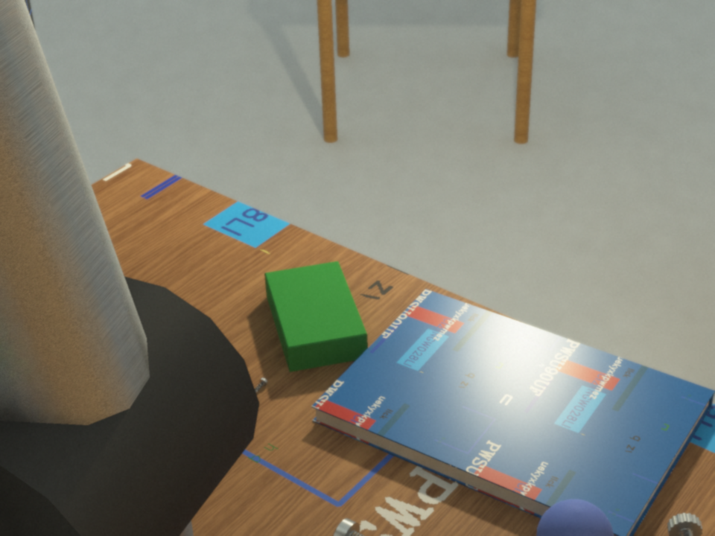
Q: Depth reading at the book seen at (517, 411)?
A: 80.2 centimetres, roughly.
Q: Depth to the box seen at (315, 316), please.
A: I'd estimate 87.2 centimetres.
Q: Tell me which of point (318, 448) and point (209, 27) is more distant from the lens.
A: Point (209, 27) sits farther back.
Q: Range to point (607, 409)?
A: Roughly 80.1 centimetres.
Q: Does point (678, 106) lie farther from the camera than point (228, 365)? Reply YES or NO.
A: YES
Q: What distance separates point (86, 263) from the camera?
A: Somewhere near 47.8 centimetres.
Q: Checking: how far is point (433, 433) from my camera right now?
A: It's 78.7 centimetres away.
